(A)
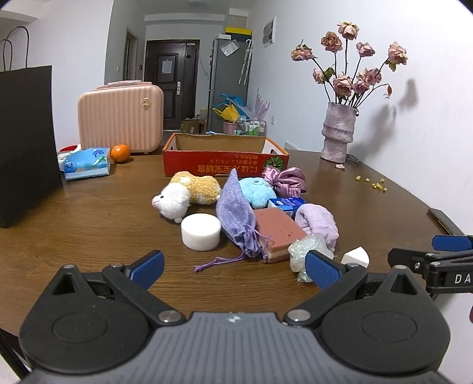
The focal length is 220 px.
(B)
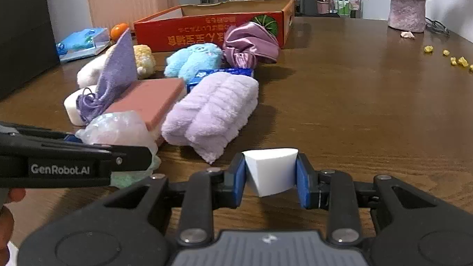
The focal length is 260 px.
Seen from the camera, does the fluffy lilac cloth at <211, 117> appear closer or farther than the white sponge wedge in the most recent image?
farther

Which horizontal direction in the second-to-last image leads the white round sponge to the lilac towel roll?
right

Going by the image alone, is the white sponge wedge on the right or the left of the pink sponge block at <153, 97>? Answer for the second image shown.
right

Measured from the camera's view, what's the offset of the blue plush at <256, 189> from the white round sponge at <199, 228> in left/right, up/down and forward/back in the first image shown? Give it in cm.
9.7 cm to the right, 6.1 cm up, 13.4 cm forward

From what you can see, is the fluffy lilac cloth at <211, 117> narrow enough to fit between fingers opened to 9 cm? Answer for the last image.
yes

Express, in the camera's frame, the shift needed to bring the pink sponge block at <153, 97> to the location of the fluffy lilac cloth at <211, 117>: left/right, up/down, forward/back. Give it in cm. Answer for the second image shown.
7.6 cm to the right, 1.6 cm down, 4.9 cm back

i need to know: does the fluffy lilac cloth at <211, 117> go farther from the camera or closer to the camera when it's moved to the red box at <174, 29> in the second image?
farther

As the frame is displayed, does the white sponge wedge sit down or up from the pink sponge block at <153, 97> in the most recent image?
down

